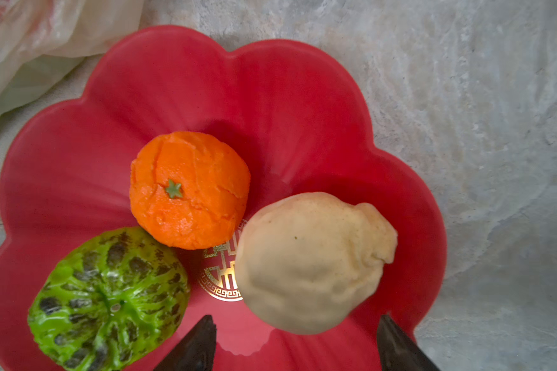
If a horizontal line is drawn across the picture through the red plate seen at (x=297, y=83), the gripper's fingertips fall below it.
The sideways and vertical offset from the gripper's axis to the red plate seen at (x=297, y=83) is 0.1 centimeters left and 8.9 centimeters up.
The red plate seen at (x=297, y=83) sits 11.4 centimeters from the gripper's fingertips.
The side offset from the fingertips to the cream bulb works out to 0.6 centimeters right.
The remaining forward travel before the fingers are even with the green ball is 1.1 centimeters.
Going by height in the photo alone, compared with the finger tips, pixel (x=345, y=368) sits lower.
